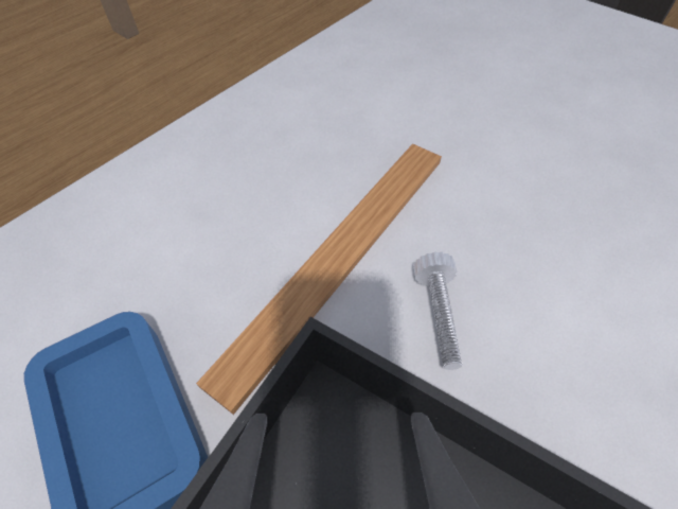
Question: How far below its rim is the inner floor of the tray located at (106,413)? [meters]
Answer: 0.008

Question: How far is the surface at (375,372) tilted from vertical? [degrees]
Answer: 0

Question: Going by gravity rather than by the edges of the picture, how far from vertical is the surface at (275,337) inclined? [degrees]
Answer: 90

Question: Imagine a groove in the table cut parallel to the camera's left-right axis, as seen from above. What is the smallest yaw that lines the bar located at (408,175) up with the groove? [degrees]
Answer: 55

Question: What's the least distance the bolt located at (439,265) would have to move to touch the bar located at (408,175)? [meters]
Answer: 0.026

